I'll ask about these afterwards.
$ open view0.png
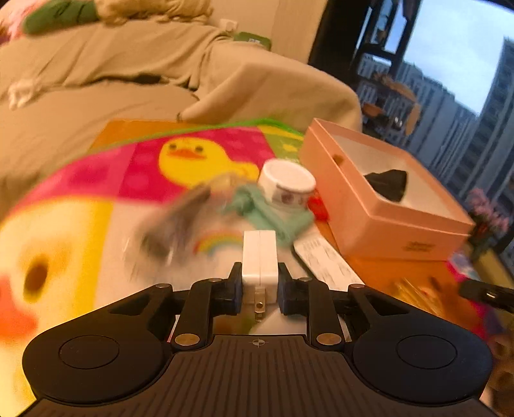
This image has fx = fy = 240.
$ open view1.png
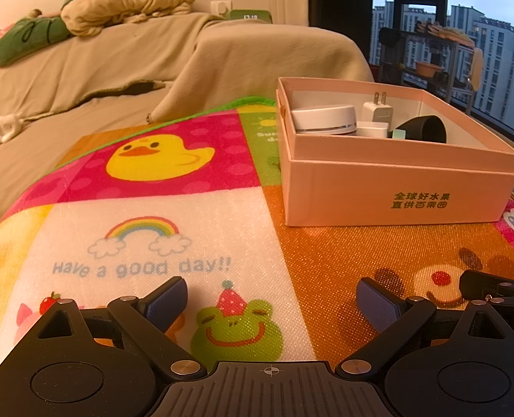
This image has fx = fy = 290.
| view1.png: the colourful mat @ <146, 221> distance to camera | 21.0 centimeters. |
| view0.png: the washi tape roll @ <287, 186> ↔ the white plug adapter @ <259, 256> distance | 10.0 centimeters. |
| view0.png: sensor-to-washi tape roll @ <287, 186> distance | 21.2 centimeters. |
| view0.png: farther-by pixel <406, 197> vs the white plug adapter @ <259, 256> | 23.1 centimeters. |
